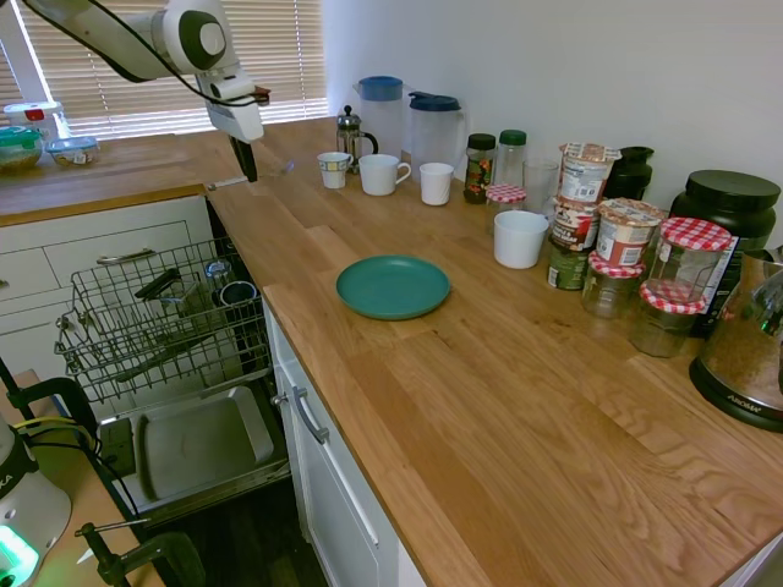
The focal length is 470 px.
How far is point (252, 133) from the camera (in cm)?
86.5
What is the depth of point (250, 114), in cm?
85.1
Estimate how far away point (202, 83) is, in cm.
84.6
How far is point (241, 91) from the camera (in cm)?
83.6
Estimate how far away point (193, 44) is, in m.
0.738
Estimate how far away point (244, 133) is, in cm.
85.7
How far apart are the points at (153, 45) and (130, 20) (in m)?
0.060
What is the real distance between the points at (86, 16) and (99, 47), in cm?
4.9
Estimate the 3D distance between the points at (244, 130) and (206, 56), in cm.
13.1
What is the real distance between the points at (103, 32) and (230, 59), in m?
0.202
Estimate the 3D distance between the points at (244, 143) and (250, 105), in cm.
10.7
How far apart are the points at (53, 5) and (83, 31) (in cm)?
11.5
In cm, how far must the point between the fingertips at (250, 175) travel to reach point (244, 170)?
2.2
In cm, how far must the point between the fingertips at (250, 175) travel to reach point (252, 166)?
2.5
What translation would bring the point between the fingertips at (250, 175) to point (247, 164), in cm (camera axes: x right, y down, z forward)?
0.3, -1.5, -2.8
